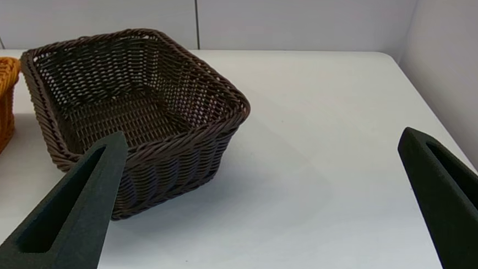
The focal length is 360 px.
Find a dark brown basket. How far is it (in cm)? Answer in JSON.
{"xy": [119, 81], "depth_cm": 53.4}
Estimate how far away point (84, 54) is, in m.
0.496
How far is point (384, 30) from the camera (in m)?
0.686
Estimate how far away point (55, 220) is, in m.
0.086
